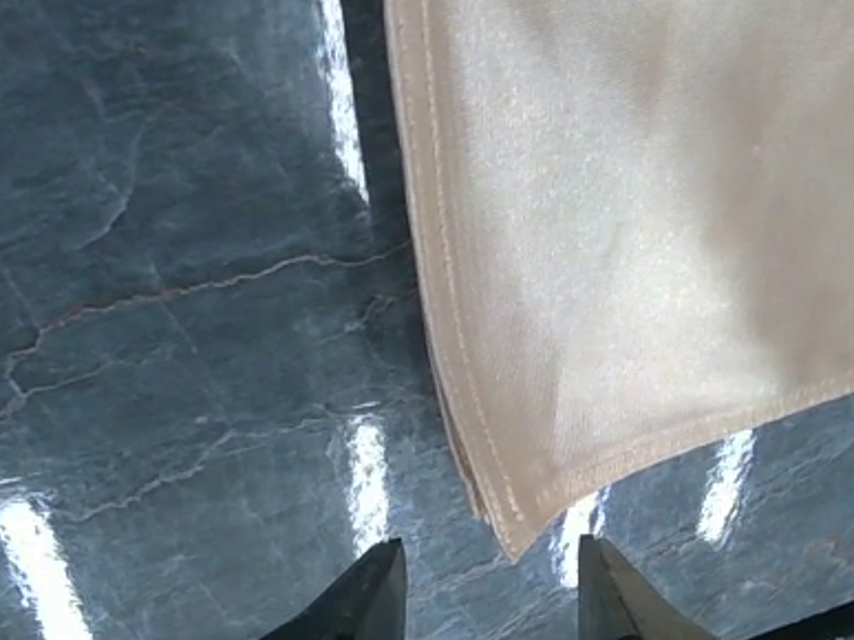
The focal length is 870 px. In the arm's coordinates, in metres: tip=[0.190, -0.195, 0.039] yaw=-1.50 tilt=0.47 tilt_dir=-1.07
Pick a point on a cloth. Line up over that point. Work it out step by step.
Cloth: at (742, 171)
Spot straight below the gripper: (419, 445)
Error right in the image: about 0.067 m
Error up in the image: about 0.046 m
Image right, in the arm's axes = (cos(yaw), sin(yaw)) = (cos(-1.50), sin(-1.50)) = (0.071, -0.997)
Image up, in the arm's axes = (-sin(yaw), cos(yaw)) = (0.997, 0.071)
Move = error right * image right + error up * image up = 0.067 * (0.071, -0.997) + 0.046 * (0.997, 0.071) = (0.051, -0.064) m
Goal = tip + move = (0.190, -0.195) + (0.051, -0.064) = (0.241, -0.259) m
Distance to move = sqrt(0.051^2 + (-0.064)^2) = 0.082 m
Lined up before the move (within 0.02 m)? 0.082 >= 0.02, so no
